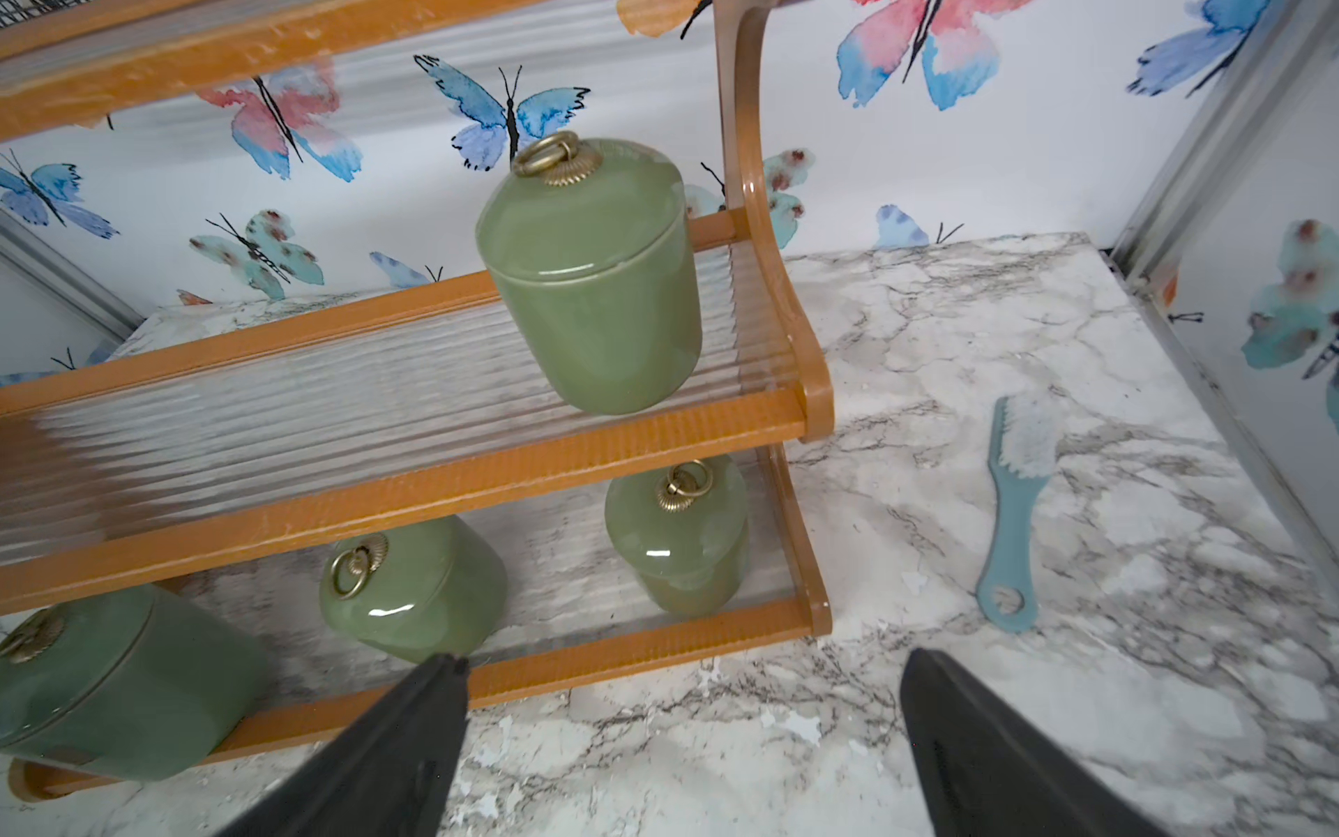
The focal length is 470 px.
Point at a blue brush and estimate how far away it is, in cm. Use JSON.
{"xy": [1025, 431], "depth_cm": 32.5}
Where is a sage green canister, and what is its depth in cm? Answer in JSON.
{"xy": [132, 678], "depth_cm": 23.2}
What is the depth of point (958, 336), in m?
0.395
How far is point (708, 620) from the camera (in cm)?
27.7
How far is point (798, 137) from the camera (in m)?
0.400
